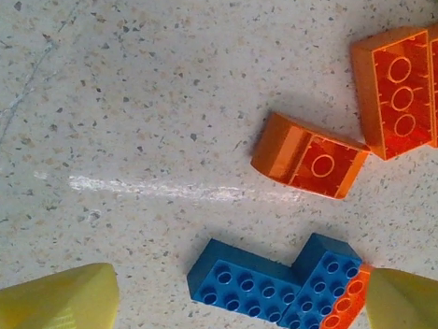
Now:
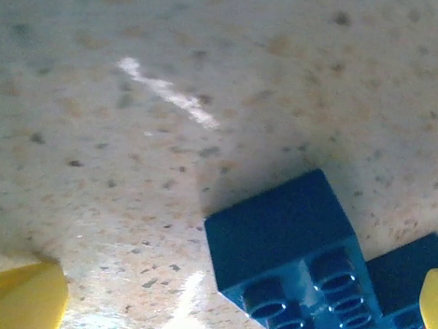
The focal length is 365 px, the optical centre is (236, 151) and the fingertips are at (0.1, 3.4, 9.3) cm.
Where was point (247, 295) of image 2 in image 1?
[201, 295]
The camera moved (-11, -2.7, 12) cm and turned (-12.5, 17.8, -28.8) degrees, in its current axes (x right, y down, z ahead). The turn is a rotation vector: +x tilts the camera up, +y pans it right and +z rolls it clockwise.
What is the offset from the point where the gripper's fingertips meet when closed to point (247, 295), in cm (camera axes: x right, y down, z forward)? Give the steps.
Same point in image 1: (201, 295)
Lens distortion: small
With the camera's turn undone = (201, 295) rotated by (12.5, -17.8, 28.8) degrees = (38, 157)
Shift in x = 38 − 247 = -209 px
Pixels from centre = 38 − 236 = -198 px
Depth = (focal length × move right − pixels from centre × move ahead) / shift = (365 × (-11) − (-198) × 12) / (-209) = (-4015 − (-2376)) / (-209) = -1639 / (-209) = 7.8 cm
Right of the camera = (x − centre x) × depth / focal length = (247 − 236) × 7.8 / 365 = 0.2 cm
Down from the camera = (y − centre y) × depth / focal length = (295 − 151) × 7.8 / 365 = 3.1 cm
Offset = (right, down, depth) − fingertips = (0.2, 3.1, 7.8) − (0.1, 3.4, 9.3) = (0.1, -0.3, -1.5) cm
Between the fingers? yes
